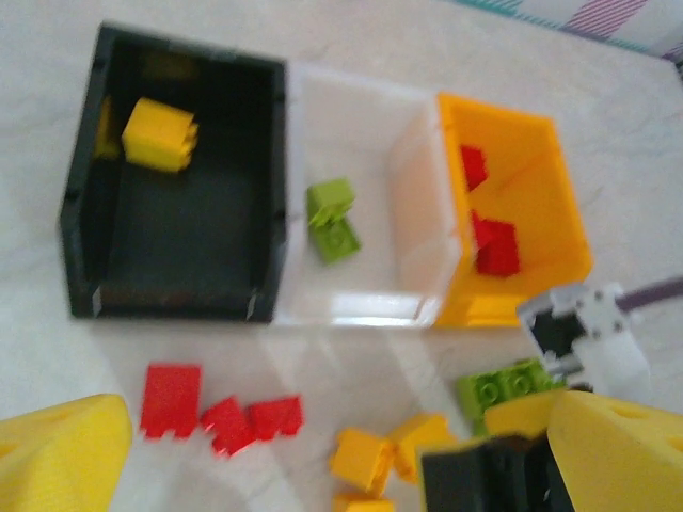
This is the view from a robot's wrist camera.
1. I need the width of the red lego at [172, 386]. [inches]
About 1.2 in.
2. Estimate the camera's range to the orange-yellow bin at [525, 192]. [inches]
About 15.2 in.
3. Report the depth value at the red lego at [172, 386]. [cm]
About 24.7 cm.
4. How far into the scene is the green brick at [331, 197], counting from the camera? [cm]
About 30.6 cm.
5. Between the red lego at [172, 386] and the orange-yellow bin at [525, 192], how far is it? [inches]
About 13.2 in.
